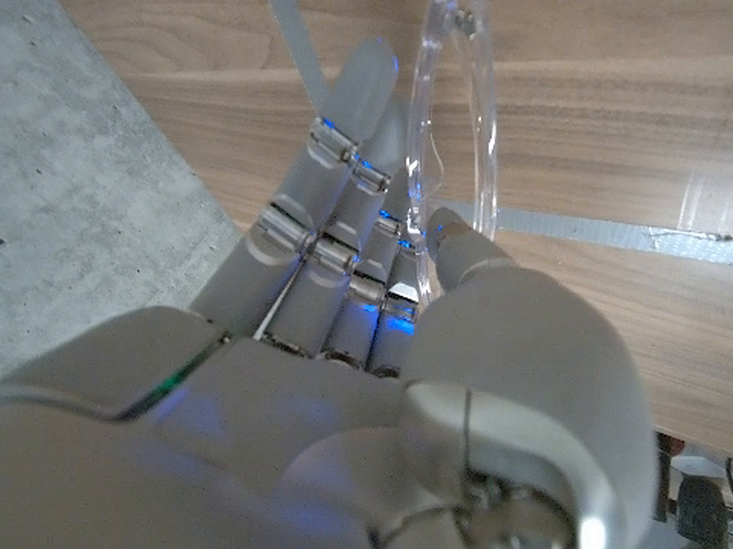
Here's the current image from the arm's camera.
**Please tell me the depth of the point at (54, 342) as seen from the camera. In centimetres, please.**
It's about 33.0 cm away.

**What depth would a depth sensor at the camera report for the point at (658, 281), in centimetres?**
That's 19.3 cm.

**Find the depth of the point at (663, 41). In centimetres, please.**
The point at (663, 41) sits about 11.8 cm away.

